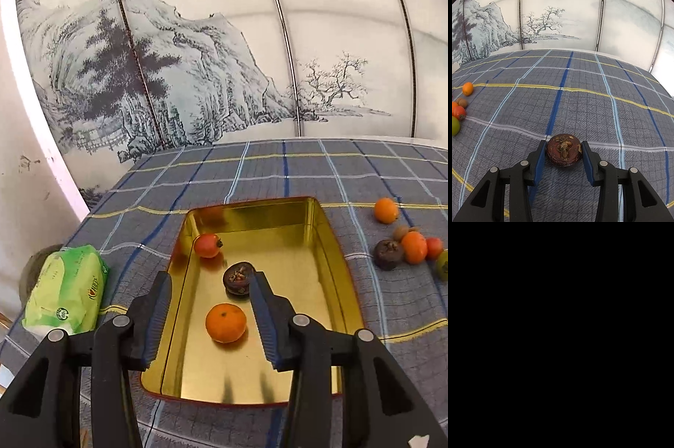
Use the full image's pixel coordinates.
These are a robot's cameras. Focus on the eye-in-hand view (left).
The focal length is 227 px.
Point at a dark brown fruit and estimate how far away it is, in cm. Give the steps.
Position in the image: (238, 279)
Edge pixels: (233, 296), (242, 261)
Size in the image = sqrt((242 - 233)**2 + (296 - 261)**2) = 36 px
Physical size ~ 4.0 cm
Distance from the camera = focal length * physical size / size in the image = 227 * 4.0 / 36 = 25.2 cm
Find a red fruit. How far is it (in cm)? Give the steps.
Position in the image: (208, 246)
Edge pixels: (192, 246), (221, 246)
Size in the image = 221 - 192 = 29 px
Physical size ~ 3.7 cm
Distance from the camera = focal length * physical size / size in the image = 227 * 3.7 / 29 = 29.0 cm
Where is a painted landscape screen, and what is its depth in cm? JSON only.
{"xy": [175, 73], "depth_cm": 62.8}
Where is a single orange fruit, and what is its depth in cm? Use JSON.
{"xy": [387, 210], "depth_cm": 25.1}
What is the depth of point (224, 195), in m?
0.415
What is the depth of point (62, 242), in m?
0.922
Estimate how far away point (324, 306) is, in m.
0.203
